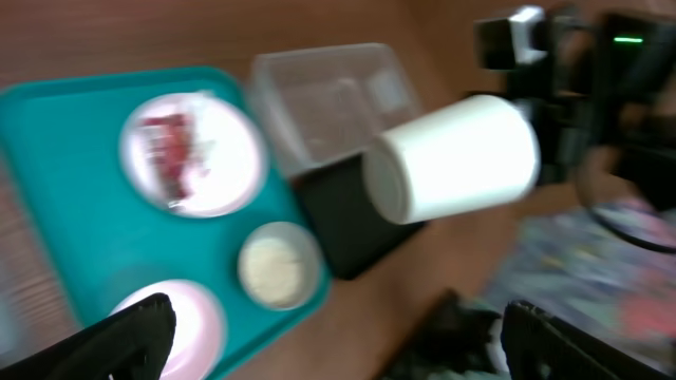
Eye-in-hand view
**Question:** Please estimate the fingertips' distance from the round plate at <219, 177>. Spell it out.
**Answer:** seventeen inches

